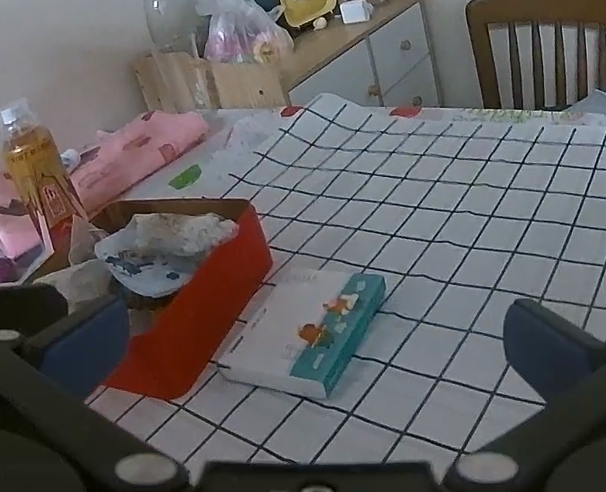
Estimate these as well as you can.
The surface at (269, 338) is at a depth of 41.2 centimeters.
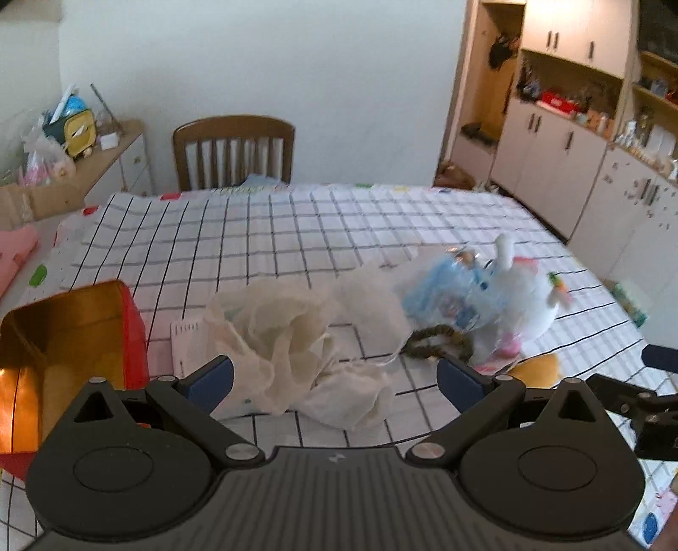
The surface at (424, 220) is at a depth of 55.0 centimeters.
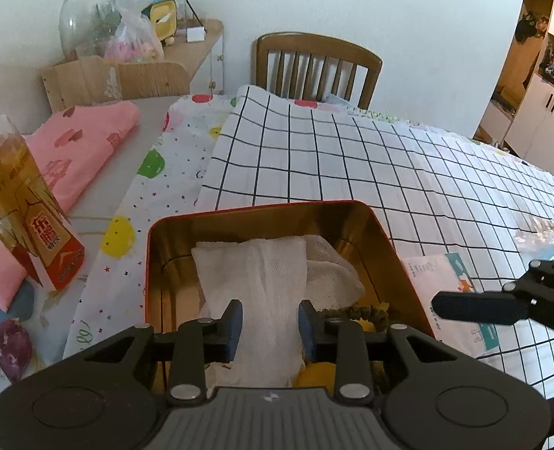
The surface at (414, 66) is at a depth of 100.0 centimeters.
